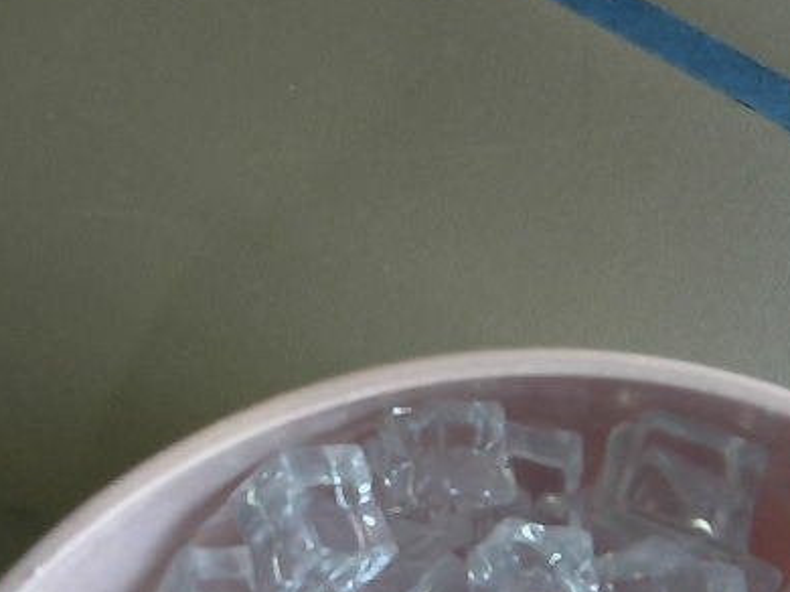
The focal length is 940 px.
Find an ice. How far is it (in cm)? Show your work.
Position in the image: (321, 540)
Edges: (252, 548), (378, 507)
Span in pixels = sqrt((378 - 252)^2 + (548 - 507)^2) = 133 px
Actual span ≈ 2.4 cm
Depth = focal length * actual span / span in pixels = 940 * 2.4 / 133 = 17.0 cm
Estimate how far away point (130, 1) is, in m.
0.22
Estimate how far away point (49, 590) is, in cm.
13.7
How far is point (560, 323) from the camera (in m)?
0.23
